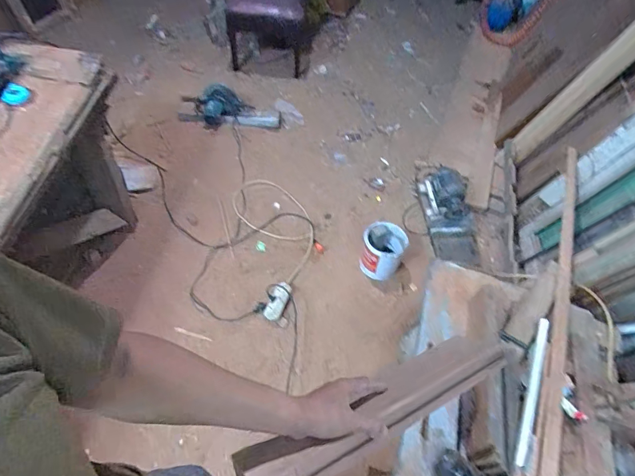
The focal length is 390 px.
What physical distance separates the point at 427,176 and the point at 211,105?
4.243 ft

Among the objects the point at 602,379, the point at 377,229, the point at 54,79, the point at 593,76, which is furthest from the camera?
the point at 593,76

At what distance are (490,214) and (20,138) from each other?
203.4 centimetres

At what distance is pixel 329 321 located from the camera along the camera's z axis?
5.069 feet

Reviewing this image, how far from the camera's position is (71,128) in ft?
3.84

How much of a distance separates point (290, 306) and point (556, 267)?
3.088 feet

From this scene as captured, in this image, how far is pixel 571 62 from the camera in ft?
7.66

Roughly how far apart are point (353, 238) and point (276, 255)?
400mm

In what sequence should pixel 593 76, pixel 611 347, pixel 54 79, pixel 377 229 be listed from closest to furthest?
pixel 611 347 → pixel 54 79 → pixel 377 229 → pixel 593 76

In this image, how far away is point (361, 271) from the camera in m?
1.76

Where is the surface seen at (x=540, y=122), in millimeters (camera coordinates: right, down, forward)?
(1204, -624, 2083)

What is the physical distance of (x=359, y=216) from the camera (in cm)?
199.9

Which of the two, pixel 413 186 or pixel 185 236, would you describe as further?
pixel 413 186

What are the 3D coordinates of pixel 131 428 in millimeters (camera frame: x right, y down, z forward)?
(-577, 593, 1198)

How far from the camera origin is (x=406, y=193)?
2.09 metres

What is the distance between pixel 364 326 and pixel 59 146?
1.20 metres

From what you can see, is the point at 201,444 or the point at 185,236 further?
the point at 185,236

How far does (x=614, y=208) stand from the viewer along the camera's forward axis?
1572mm

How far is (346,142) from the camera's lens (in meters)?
2.42

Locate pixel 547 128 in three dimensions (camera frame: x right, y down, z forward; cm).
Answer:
(123.6, -58.9, 206.8)

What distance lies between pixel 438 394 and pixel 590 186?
1.55m

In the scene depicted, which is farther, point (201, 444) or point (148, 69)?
point (148, 69)

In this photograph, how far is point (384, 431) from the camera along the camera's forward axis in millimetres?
520
